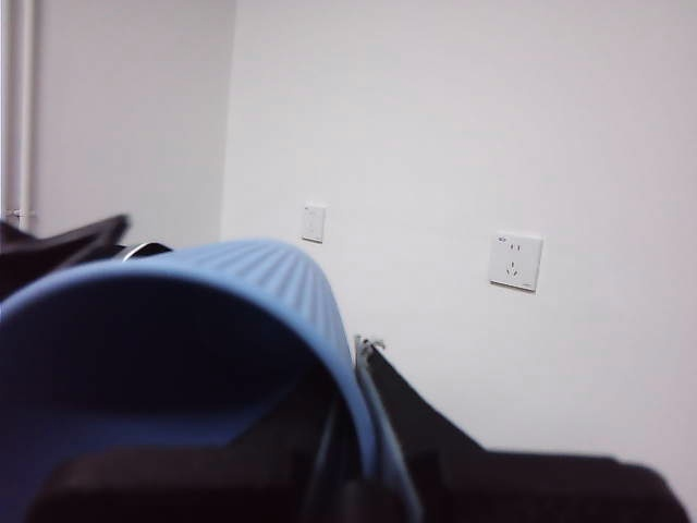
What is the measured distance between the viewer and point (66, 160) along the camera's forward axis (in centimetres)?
104.0

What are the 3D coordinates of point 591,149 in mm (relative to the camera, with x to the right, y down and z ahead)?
(357, -168, 752)

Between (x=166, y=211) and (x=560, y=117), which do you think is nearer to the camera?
(x=560, y=117)

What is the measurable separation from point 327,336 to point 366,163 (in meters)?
0.947

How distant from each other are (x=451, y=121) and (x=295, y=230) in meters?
0.441

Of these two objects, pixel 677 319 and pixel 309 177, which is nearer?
pixel 677 319

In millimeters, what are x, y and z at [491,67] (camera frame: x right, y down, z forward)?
(230, -331, 844)

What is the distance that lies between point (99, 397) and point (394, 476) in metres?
0.097

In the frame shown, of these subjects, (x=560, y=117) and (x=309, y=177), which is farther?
(x=309, y=177)

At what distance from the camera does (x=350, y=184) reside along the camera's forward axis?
1.049 m

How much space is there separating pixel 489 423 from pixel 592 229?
1.284ft

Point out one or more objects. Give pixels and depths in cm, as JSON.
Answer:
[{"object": "blue cup", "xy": [197, 316], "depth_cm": 17.4}]

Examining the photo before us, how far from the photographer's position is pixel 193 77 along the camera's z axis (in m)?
1.140

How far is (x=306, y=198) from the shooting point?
1117 millimetres

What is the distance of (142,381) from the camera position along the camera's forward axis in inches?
6.02

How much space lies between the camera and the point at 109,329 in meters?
0.139

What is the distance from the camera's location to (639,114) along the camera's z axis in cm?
70.7

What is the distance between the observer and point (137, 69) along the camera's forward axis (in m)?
1.070
